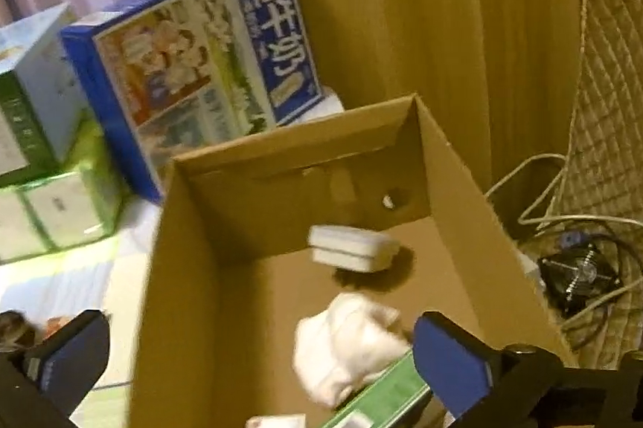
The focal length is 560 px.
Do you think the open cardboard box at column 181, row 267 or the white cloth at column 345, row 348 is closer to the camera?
The white cloth, by the look of it.

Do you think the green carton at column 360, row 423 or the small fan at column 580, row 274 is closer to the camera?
The green carton, by the look of it.

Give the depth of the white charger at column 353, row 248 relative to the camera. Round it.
That's 43 centimeters.

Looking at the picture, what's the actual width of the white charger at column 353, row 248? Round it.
I'd put it at 4 centimeters.

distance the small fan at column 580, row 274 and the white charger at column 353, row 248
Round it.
approx 53 centimeters

